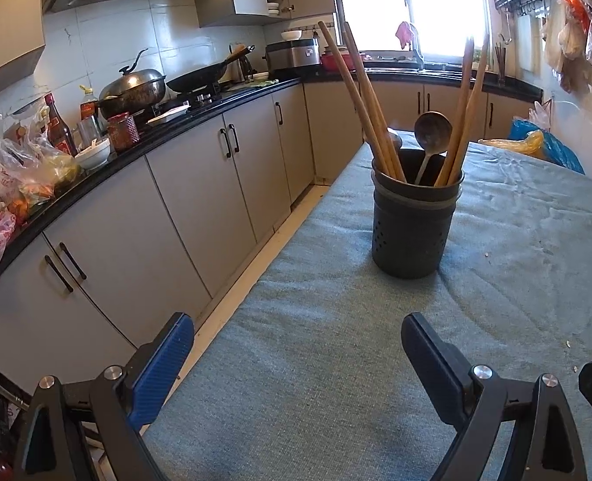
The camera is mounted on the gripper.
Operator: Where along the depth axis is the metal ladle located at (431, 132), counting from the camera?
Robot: approx. 8.4 in
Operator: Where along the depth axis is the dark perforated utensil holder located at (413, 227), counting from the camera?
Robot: approx. 8.0 in
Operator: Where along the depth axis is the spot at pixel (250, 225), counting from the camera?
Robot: approx. 51.4 in
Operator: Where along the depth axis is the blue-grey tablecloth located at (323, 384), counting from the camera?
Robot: approx. 6.9 in
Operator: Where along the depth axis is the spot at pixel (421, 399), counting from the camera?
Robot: approx. 5.9 in
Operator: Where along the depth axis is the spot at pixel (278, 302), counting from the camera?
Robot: approx. 9.4 in
